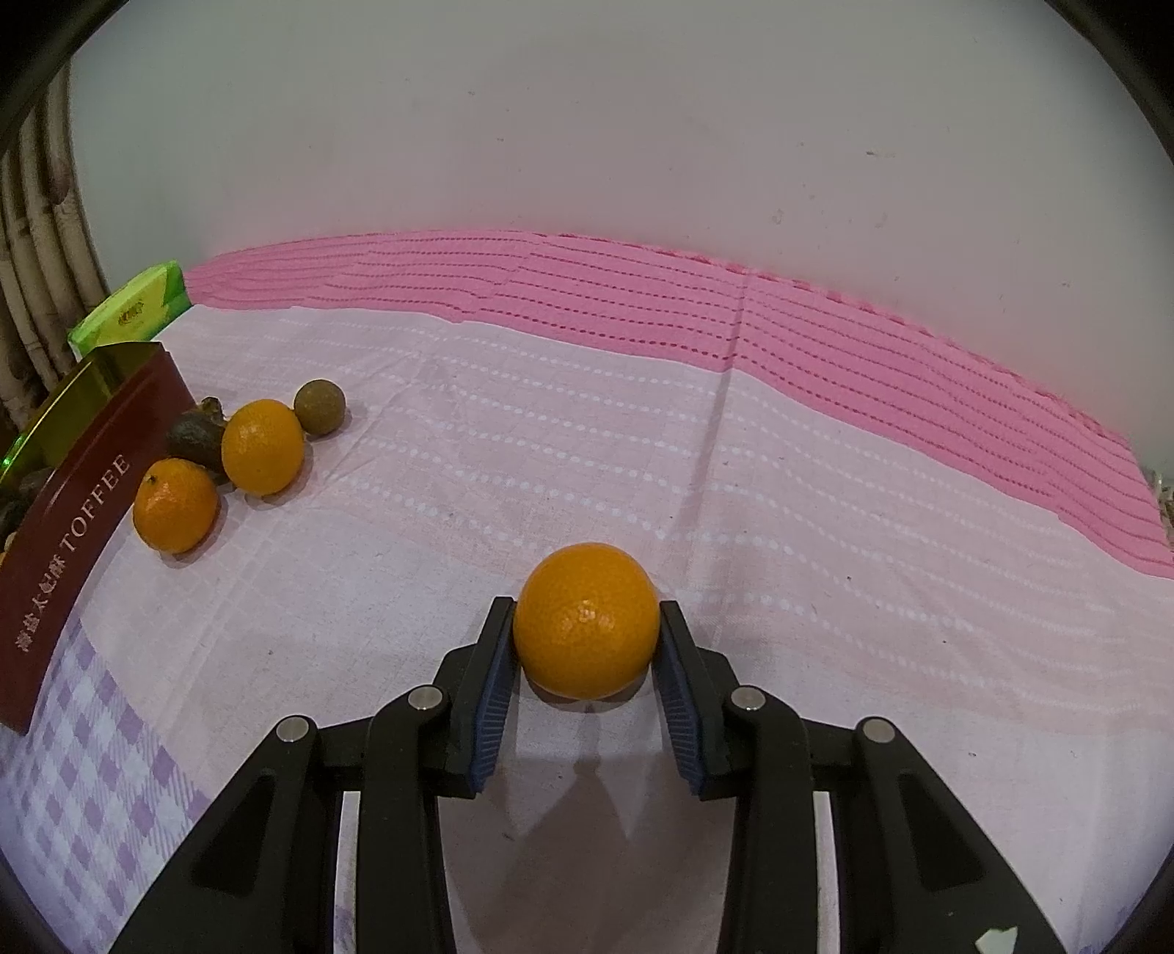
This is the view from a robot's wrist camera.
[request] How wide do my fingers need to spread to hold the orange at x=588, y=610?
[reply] 1.3 in
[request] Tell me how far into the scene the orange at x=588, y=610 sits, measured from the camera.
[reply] 3.8 in
